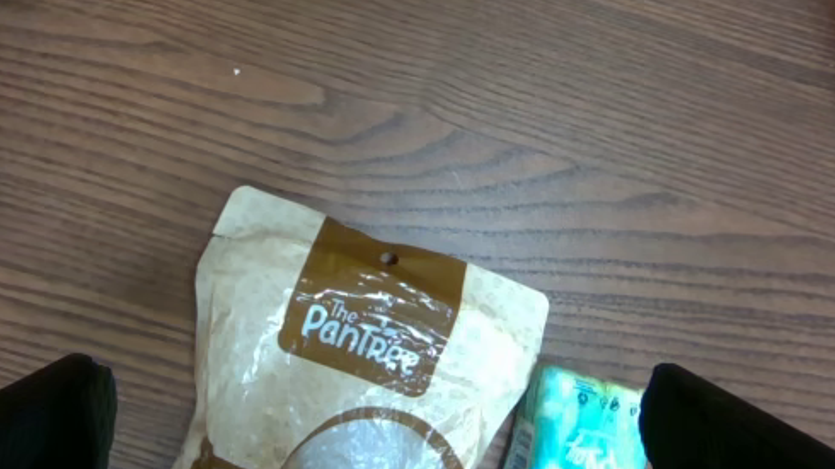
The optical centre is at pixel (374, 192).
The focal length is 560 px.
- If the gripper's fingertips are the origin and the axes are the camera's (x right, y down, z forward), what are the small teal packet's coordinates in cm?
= (8.6, 7.7, 13.4)
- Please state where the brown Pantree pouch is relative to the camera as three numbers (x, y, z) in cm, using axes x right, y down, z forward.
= (-0.2, 6.2, 22.9)
